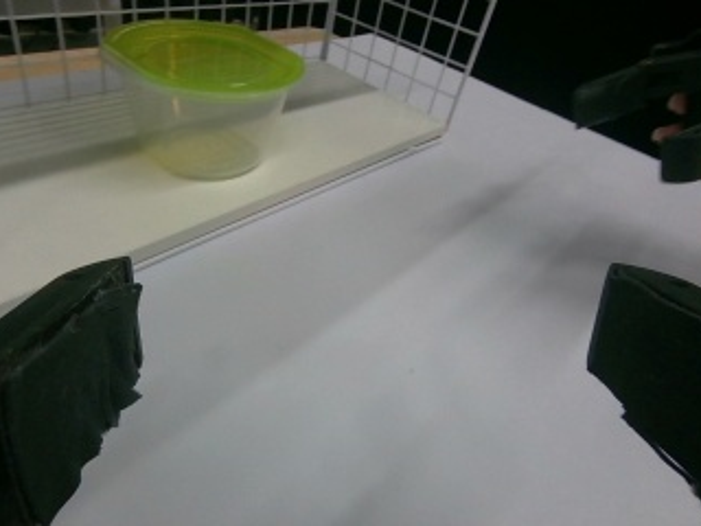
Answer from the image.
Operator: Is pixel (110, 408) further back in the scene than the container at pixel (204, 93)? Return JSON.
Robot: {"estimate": false}
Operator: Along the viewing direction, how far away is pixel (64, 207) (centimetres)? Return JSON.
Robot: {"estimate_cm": 23.0}
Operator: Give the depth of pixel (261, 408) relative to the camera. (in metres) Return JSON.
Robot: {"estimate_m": 0.189}
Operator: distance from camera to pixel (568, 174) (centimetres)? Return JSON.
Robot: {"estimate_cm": 43.6}
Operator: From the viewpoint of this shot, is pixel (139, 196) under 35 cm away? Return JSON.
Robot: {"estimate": true}
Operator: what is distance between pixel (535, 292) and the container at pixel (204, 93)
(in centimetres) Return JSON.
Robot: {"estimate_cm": 21.7}
